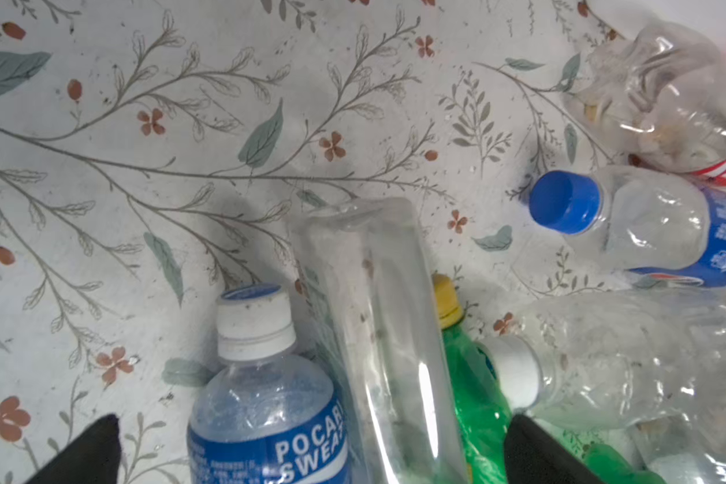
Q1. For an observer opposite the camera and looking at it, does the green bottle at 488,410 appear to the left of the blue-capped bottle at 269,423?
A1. yes

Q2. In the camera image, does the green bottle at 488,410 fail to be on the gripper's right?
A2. no

